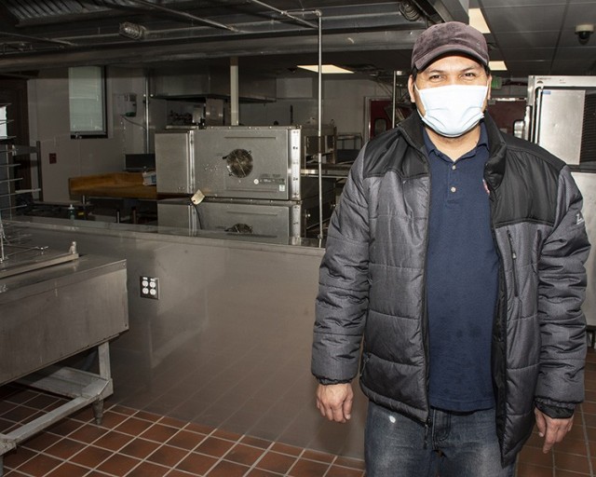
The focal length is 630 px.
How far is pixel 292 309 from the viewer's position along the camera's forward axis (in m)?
2.61

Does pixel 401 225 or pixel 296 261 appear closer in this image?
pixel 401 225

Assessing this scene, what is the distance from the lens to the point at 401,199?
1.42m

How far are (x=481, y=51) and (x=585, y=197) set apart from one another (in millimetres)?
2718

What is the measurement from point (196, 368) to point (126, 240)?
68 cm

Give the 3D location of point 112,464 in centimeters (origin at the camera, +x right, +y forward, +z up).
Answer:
(-75, 255, -92)

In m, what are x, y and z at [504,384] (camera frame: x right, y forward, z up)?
(0.45, 1.38, -0.32)

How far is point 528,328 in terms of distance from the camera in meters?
1.38

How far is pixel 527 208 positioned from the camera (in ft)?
4.54

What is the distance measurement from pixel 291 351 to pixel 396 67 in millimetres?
5193

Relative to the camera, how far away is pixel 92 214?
4723mm

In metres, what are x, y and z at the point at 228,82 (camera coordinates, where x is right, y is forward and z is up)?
(-0.82, 7.45, 1.85)

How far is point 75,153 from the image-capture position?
6.62m

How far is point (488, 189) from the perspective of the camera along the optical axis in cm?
140

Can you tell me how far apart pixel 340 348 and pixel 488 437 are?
0.39m

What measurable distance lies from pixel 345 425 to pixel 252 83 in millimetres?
6270

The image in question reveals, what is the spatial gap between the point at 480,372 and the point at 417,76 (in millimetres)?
691

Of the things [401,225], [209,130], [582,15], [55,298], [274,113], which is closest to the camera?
[401,225]

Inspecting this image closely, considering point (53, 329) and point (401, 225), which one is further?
point (53, 329)

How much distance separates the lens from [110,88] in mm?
7184

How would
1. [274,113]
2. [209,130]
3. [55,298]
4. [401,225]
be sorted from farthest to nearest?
[274,113]
[209,130]
[55,298]
[401,225]

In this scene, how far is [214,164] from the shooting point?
10.3 feet

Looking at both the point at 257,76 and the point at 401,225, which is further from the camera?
the point at 257,76
